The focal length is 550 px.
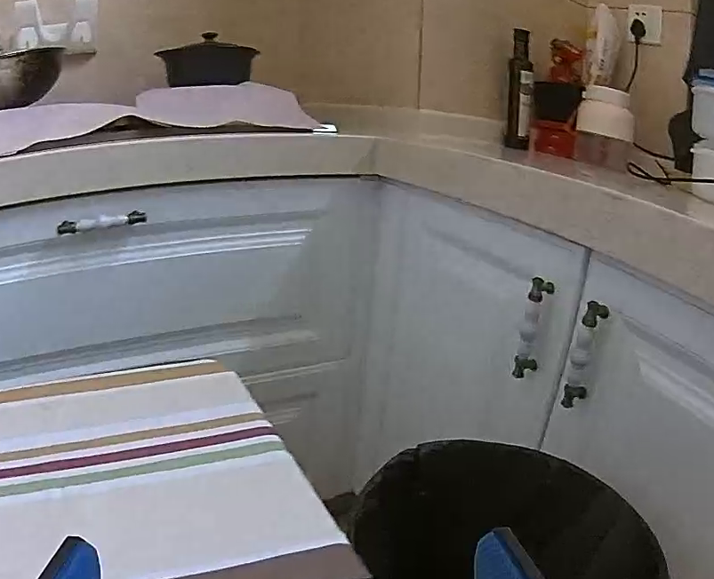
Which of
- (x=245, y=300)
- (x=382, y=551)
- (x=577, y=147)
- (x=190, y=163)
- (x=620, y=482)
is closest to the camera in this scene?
(x=382, y=551)

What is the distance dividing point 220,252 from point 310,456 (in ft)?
1.437

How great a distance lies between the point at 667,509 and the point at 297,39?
123.9cm

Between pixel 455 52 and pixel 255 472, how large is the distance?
840 millimetres

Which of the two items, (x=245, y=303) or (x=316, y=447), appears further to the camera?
(x=316, y=447)

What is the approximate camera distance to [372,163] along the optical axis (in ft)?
2.688

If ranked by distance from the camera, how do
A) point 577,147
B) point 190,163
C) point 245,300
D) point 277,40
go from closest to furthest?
point 190,163
point 245,300
point 577,147
point 277,40

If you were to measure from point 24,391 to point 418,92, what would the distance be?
0.776m

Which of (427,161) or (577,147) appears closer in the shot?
(427,161)

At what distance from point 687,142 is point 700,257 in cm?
57.3

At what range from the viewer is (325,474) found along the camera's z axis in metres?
1.011

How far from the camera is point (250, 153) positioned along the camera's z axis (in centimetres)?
72.0

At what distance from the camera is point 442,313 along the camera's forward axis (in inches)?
29.78

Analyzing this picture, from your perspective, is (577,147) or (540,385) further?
(577,147)

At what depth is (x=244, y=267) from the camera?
0.790 meters

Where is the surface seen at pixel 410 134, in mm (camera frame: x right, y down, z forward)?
(99, -279, 948)

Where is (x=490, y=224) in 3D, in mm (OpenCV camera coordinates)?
(162, -83, 651)

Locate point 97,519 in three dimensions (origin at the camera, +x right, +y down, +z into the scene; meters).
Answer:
(-0.150, 0.130, 0.269)

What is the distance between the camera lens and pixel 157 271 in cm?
72.2

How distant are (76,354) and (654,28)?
1.207m

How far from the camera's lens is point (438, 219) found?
73.9cm

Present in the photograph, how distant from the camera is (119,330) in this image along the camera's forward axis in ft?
2.360

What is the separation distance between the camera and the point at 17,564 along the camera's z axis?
225mm
